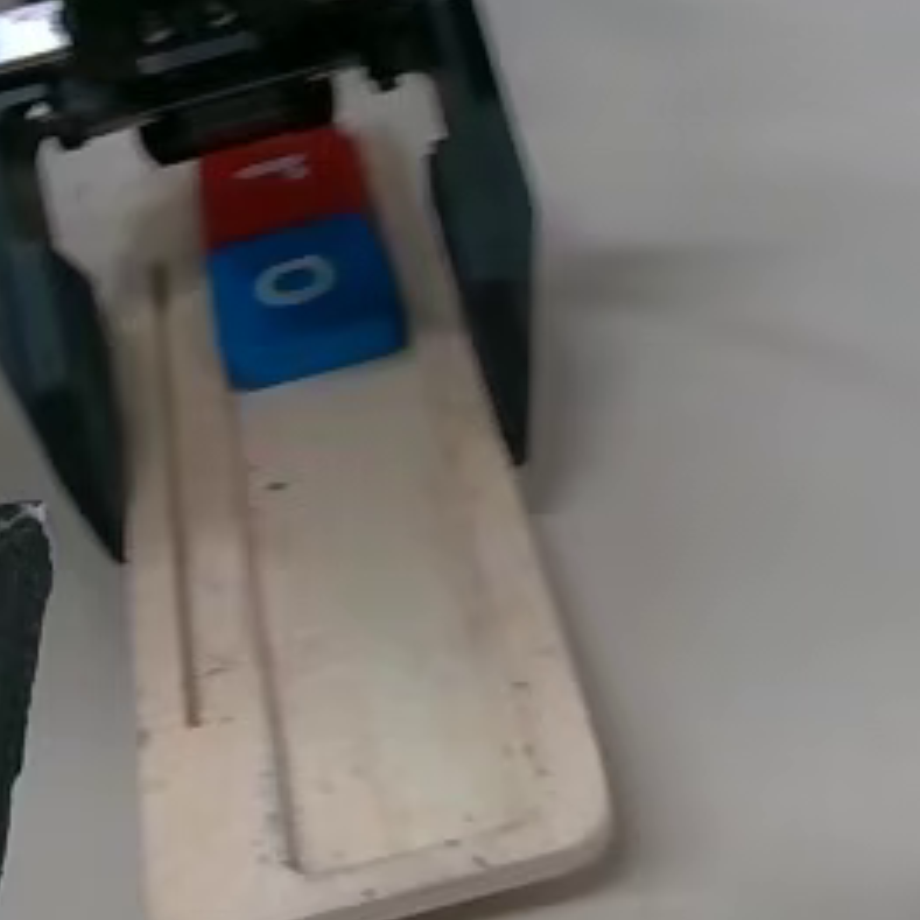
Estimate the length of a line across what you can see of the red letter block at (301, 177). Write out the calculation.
Actual size ≈ 3.0 cm
Endpoints: (204, 203), (360, 163)
Size in the image = √((360 - 204)² + (203 - 163)²) = 161 px
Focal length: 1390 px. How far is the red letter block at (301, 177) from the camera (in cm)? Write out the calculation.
Distance from the camera = focal length · actual size / size in the image = 1390 · 3.0 / 161 = 25.9 cm
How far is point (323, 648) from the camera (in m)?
0.201
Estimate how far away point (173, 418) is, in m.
0.238
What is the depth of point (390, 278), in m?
0.245
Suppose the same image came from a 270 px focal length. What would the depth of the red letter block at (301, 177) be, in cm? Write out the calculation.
Distance from the camera = focal length · actual size / size in the image = 270 · 3.0 / 161 = 5.0 cm
